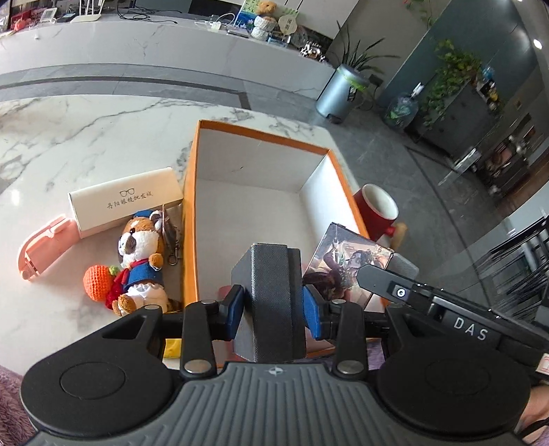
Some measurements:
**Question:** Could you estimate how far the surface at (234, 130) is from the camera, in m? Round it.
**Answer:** ~0.34 m

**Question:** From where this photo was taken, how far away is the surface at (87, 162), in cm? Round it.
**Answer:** ~34 cm

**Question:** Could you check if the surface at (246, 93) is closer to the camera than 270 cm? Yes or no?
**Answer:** Yes

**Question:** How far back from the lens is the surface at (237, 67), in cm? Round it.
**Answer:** ~151 cm

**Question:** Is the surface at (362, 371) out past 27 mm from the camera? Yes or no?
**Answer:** Yes

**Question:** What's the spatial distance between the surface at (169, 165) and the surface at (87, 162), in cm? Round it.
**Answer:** ~15 cm

